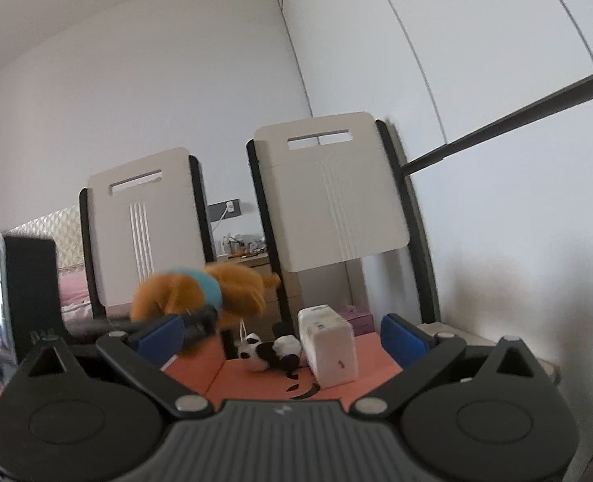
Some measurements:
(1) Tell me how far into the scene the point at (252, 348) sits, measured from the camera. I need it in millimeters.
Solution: 469 mm.
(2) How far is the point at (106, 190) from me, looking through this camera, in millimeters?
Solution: 644 mm.
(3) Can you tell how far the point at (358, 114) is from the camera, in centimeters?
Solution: 68.5 cm.
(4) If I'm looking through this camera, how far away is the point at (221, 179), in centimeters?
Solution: 151.0 cm.
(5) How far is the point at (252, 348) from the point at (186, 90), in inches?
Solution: 61.2 in.
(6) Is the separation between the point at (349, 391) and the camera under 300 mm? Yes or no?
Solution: No.
